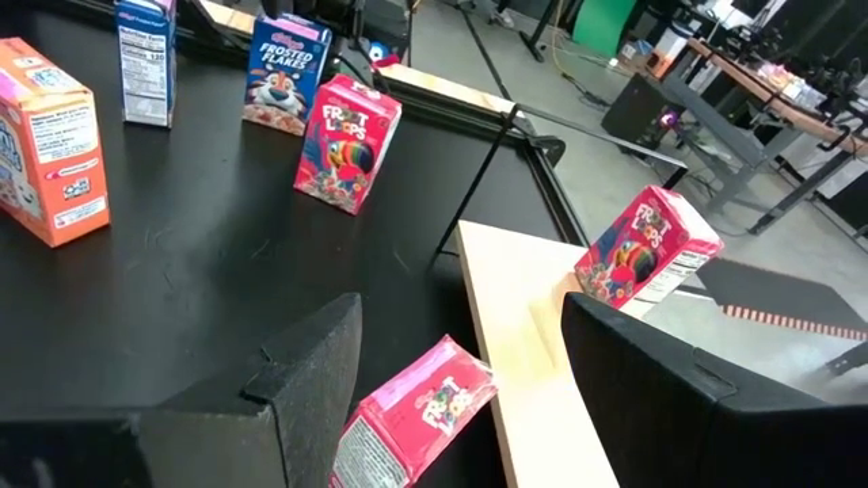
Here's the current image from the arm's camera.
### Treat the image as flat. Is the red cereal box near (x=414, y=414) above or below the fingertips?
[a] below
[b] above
[a] below

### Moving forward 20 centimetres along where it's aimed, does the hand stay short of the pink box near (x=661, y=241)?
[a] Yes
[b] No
[a] Yes

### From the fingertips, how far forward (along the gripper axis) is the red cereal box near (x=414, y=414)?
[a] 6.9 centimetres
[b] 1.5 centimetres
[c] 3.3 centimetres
[a] 6.9 centimetres

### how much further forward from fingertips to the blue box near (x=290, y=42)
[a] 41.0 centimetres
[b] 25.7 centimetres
[a] 41.0 centimetres

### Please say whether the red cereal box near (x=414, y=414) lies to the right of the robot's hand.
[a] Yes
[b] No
[b] No

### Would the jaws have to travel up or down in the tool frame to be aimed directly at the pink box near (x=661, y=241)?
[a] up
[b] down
[b] down

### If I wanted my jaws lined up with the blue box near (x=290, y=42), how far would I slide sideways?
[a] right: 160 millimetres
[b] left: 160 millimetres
[b] left: 160 millimetres

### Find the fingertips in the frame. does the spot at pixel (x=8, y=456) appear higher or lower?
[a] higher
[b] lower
[b] lower

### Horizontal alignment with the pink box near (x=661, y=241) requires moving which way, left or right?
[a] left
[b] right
[b] right

